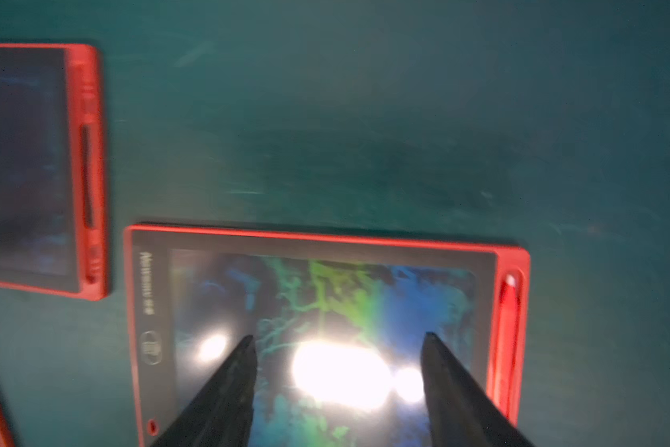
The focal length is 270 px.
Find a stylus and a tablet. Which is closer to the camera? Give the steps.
Stylus: at (508, 340), depth ≈ 14.0 cm
Tablet: at (148, 300), depth ≈ 16.8 cm
Comparison: 14.0 < 16.8
Closer: stylus
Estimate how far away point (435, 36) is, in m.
0.132
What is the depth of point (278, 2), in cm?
14.0
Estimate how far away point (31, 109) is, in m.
0.164
